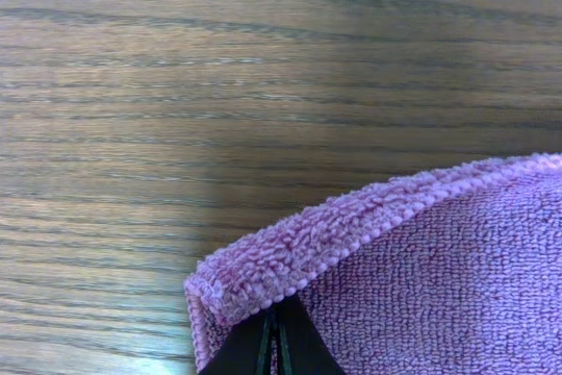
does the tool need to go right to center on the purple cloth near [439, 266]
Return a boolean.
true
